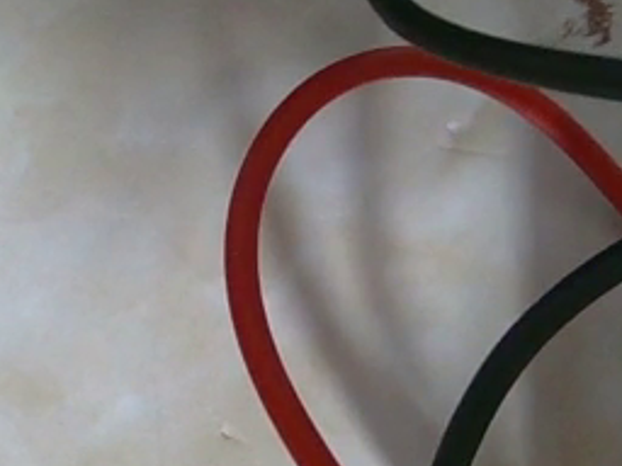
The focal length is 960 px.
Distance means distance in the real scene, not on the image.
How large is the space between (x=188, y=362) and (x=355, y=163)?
3.0 centimetres

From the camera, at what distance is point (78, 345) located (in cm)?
10.0

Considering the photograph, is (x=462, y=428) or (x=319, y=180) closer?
(x=462, y=428)

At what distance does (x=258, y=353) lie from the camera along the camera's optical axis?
10.0cm

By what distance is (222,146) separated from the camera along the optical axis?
109mm

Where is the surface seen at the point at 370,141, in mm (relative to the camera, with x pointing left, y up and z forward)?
(-6, 10, 114)

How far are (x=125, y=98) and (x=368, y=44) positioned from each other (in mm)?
30

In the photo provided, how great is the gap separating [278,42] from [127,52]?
0.70 inches

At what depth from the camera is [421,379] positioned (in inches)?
4.31

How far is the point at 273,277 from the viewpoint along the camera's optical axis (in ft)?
0.353

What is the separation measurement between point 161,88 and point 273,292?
0.087 feet

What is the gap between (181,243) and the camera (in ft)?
0.347

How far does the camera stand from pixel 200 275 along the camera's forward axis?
10.6 centimetres

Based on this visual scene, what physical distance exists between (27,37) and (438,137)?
0.161 ft

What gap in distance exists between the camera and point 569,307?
3.75 inches

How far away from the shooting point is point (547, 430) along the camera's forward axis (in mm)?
112

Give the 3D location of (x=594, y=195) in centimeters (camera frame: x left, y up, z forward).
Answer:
(-3.2, 0.4, 12.0)

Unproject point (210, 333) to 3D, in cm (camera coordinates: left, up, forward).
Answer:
(1.1, -1.1, 10.4)

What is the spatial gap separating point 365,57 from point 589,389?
0.046 m

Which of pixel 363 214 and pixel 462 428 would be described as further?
pixel 363 214
